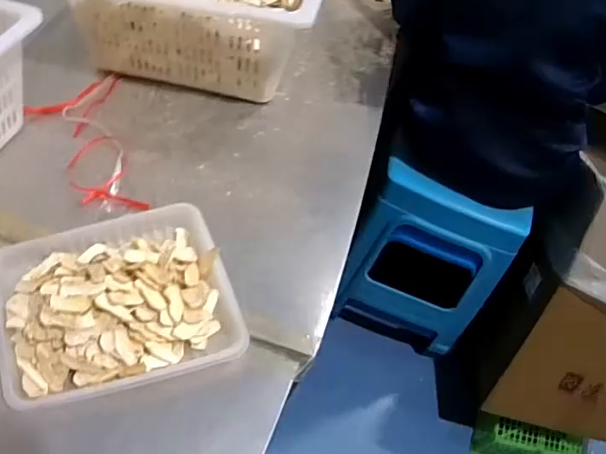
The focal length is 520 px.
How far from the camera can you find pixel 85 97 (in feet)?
2.44

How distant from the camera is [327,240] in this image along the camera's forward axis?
0.68 meters

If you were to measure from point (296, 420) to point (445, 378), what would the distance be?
0.43m

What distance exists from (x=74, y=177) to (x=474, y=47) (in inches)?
27.16

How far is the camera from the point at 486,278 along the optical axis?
3.838ft

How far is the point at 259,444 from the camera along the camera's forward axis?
0.51 m

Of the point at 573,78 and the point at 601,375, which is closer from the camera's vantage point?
the point at 573,78

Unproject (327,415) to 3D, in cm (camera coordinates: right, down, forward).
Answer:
(7.9, 48.5, 129.3)

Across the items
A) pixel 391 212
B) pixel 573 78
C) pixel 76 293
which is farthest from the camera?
pixel 391 212

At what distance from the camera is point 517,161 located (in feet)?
3.12

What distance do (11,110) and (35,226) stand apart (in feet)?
0.62

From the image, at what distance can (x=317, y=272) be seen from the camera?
645 millimetres

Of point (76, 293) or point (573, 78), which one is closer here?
point (76, 293)

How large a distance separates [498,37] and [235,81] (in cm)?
45.9

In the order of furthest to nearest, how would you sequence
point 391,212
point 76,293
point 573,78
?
point 391,212
point 573,78
point 76,293

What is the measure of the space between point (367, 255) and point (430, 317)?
0.829 feet

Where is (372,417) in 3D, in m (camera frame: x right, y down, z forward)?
(0.203, 0.504, 1.325)

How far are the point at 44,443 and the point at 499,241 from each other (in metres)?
0.94

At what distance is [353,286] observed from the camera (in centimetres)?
131.2

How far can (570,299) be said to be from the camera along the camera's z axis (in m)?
1.01

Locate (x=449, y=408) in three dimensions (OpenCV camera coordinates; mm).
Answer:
(426, 497, 1353)

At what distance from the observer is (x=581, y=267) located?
3.240 feet
